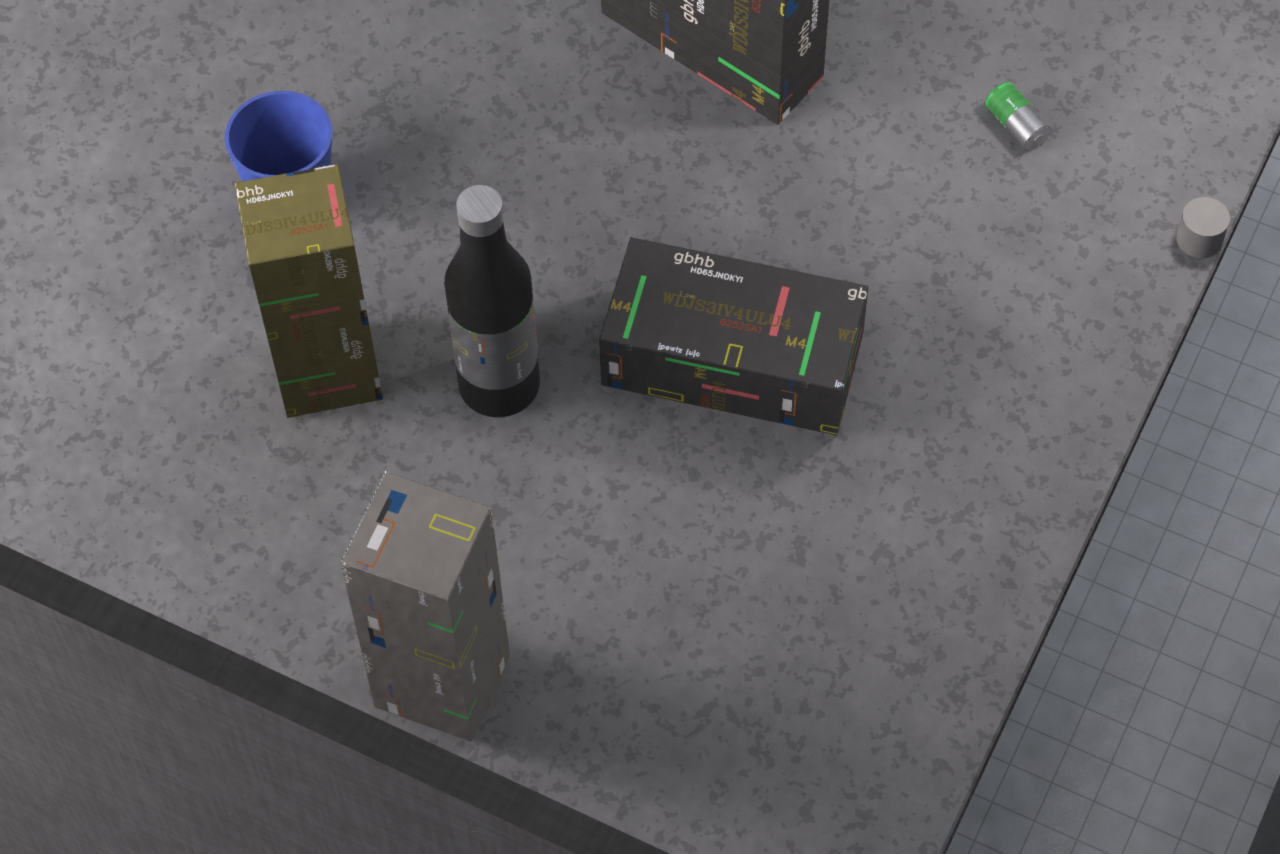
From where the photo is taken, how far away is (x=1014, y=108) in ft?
6.874

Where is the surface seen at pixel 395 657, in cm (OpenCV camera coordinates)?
(-15.9, 15.0, 179.1)

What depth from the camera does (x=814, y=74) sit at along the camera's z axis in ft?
6.963

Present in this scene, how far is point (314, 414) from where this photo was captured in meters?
1.999

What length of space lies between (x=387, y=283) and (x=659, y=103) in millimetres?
262

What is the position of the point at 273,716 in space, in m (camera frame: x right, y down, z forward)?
(-0.182, 0.144, 1.368)

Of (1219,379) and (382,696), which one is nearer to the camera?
(382,696)

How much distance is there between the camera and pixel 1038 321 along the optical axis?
203.1 centimetres

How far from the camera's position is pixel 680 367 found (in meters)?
1.956

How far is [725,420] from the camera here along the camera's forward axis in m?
1.992

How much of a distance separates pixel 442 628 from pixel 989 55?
72.0 centimetres

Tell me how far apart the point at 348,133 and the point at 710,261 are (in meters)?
0.328

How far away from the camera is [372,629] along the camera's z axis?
1.765 meters

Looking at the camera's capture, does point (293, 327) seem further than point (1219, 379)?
No

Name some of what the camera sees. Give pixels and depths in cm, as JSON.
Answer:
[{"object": "box", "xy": [428, 604], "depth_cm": 169.5}]

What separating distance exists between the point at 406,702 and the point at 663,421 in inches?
11.54

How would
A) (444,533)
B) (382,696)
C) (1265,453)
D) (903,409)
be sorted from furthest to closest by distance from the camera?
(1265,453) → (903,409) → (382,696) → (444,533)

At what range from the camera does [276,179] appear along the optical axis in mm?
1852
